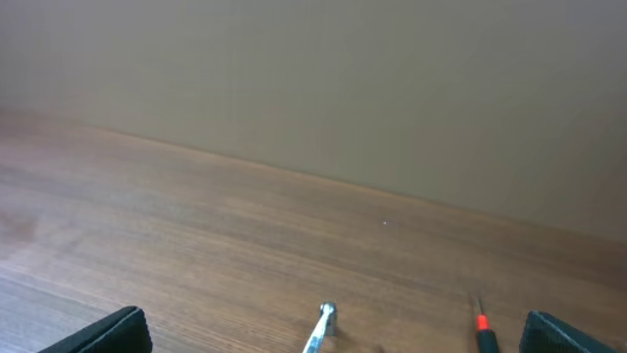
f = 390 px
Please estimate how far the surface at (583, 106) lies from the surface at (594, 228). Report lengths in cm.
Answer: 19.3 cm
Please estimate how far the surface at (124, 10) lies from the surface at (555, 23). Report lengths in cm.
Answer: 66.0 cm
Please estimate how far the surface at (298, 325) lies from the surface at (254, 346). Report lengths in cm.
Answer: 4.6 cm
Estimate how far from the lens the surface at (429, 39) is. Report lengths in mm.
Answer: 534 mm
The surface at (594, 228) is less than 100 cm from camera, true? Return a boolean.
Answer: true
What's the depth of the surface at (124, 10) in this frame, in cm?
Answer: 66.9 cm
